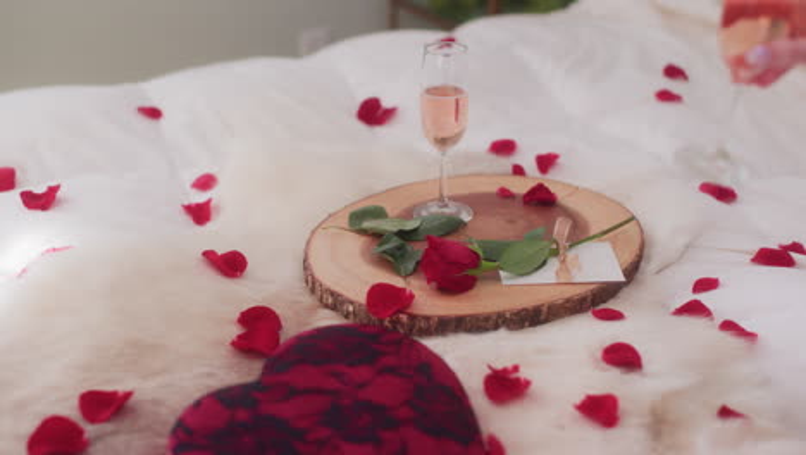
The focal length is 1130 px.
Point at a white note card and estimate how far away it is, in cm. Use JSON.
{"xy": [584, 271], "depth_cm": 126.1}
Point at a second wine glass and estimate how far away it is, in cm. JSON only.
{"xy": [445, 116], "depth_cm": 134.7}
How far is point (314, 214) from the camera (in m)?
1.42
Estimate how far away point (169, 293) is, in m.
1.21
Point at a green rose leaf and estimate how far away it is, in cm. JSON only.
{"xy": [502, 245], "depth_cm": 130.1}
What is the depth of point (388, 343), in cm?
109.1
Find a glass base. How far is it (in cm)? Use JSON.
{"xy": [445, 209], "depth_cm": 138.6}
